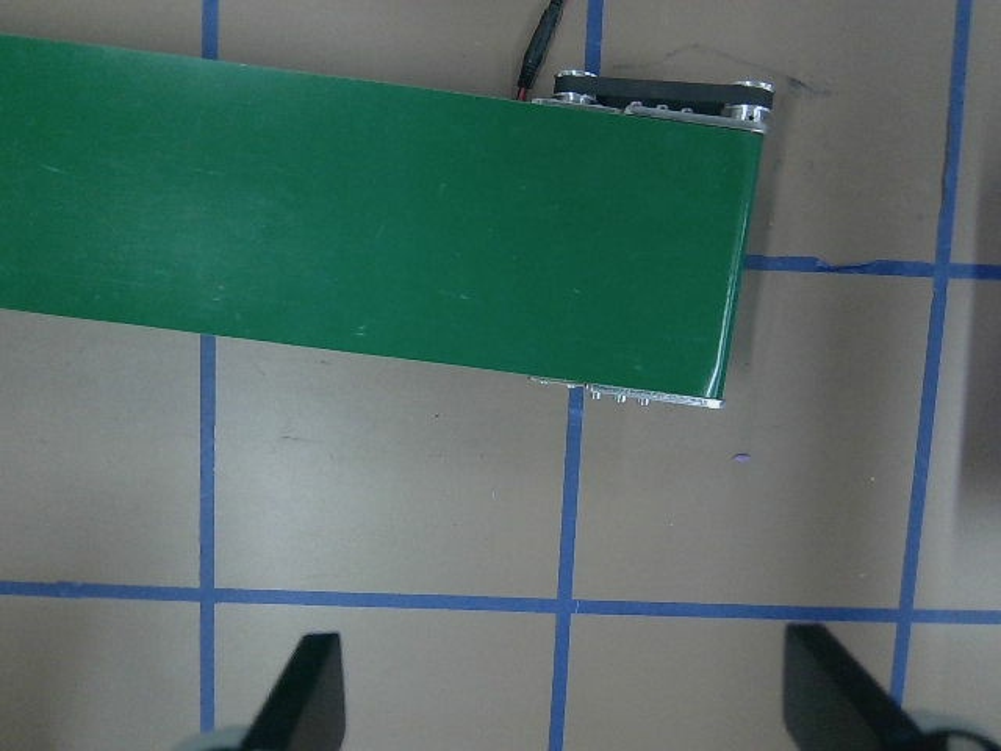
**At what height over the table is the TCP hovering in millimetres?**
326

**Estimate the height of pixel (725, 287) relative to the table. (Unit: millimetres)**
70

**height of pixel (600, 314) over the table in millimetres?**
70

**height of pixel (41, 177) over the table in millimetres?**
63

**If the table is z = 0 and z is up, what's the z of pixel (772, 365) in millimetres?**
0

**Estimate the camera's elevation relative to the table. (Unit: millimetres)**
478

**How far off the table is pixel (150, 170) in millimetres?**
66

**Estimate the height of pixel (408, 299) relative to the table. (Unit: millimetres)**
70

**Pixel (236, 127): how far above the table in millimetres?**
66

